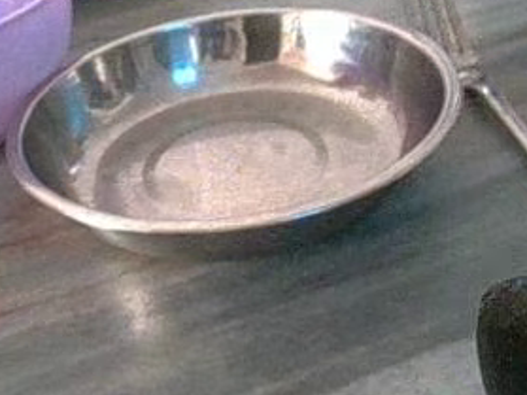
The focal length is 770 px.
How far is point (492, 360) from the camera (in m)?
0.100
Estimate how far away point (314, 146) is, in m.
0.276
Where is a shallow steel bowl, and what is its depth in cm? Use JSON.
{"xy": [237, 133], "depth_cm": 29.1}
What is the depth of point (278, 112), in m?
0.295
